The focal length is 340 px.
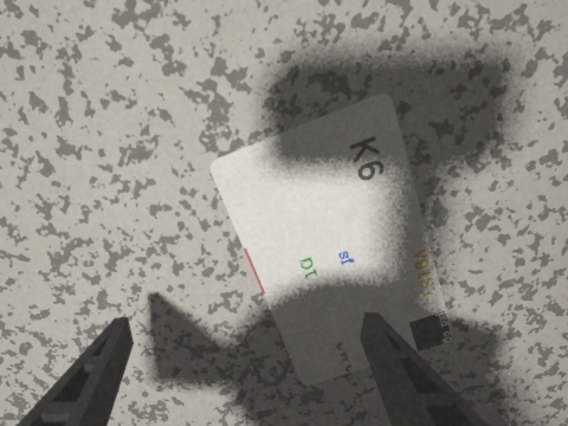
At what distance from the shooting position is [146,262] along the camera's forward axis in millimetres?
105

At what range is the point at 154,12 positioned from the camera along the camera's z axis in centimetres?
8.5

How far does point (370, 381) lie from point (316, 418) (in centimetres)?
2.5

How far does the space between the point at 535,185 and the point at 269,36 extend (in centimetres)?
8.9

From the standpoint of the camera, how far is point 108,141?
0.305 feet

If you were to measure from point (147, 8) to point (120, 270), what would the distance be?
0.076m

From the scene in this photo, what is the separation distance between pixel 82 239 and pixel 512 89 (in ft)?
0.431

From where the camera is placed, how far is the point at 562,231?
0.116 meters

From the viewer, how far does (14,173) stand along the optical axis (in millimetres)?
93

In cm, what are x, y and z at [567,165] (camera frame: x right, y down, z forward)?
(8.1, -1.4, 10.9)

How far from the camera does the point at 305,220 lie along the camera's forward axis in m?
0.105

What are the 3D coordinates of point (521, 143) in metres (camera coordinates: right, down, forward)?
(0.067, -0.020, 0.106)

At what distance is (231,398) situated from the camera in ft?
0.405

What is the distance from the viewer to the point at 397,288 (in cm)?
11.5
